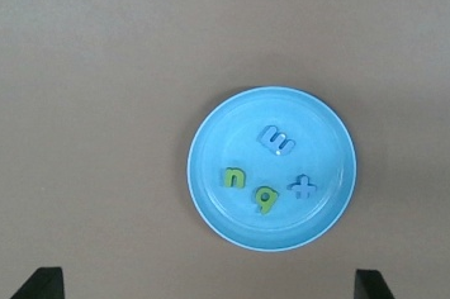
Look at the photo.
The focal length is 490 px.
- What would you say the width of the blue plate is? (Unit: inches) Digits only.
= 7.8
